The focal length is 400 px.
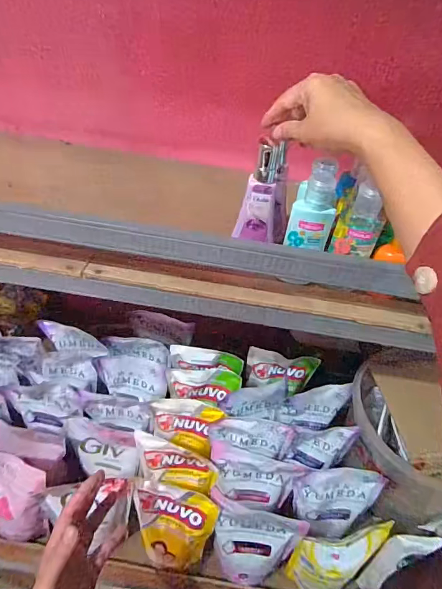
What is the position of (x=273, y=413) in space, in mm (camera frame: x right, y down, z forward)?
(92, 208, 698)

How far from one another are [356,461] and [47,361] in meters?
0.549

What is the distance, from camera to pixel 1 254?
46.5 cm

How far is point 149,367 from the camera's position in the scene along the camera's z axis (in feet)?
2.267

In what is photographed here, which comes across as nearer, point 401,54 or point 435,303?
point 435,303

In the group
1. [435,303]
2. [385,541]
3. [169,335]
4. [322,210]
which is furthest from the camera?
[169,335]

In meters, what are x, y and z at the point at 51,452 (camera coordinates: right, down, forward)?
(-0.270, 0.251, 0.634)

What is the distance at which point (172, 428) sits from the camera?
0.654m

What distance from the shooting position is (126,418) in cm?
66.2

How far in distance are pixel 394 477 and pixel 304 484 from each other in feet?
0.464

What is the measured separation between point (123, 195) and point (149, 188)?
4.1cm

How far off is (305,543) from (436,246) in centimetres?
46.7

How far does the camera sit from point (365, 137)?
1.093ft

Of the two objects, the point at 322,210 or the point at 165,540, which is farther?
the point at 165,540

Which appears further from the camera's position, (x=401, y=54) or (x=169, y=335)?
(x=169, y=335)

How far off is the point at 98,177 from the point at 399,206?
45.7 cm

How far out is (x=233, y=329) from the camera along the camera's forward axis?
74.5cm

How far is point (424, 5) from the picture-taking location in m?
0.552

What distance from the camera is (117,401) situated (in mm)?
653

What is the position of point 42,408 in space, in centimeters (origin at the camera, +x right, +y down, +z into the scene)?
(-30.3, 19.4, 67.6)

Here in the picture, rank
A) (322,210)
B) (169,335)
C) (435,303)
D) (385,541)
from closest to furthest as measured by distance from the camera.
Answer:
(435,303) → (322,210) → (385,541) → (169,335)

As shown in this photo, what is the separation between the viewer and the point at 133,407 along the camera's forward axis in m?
0.657

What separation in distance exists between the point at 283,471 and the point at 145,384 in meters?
0.274
